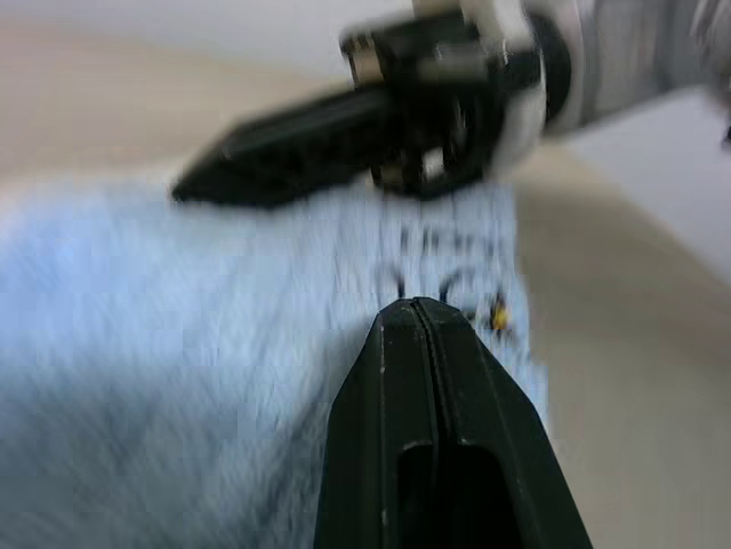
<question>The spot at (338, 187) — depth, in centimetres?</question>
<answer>15.0 centimetres.</answer>
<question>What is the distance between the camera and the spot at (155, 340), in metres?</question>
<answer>0.083 metres.</answer>
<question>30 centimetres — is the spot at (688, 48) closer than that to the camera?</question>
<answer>Yes.</answer>
